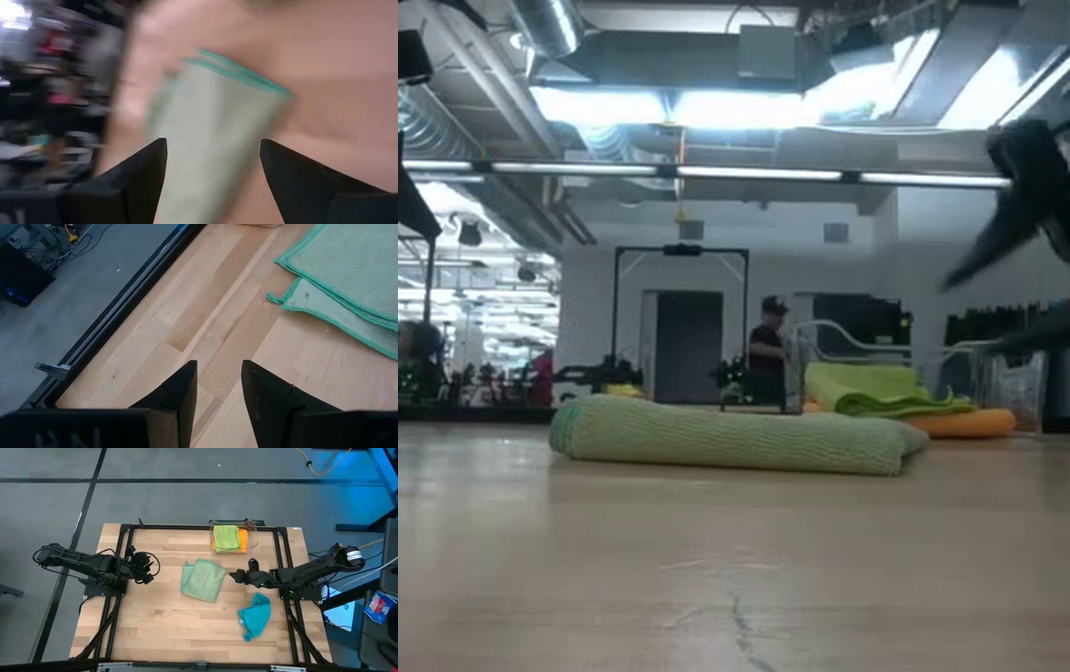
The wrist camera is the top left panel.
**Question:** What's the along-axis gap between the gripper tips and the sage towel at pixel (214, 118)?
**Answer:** 119 mm

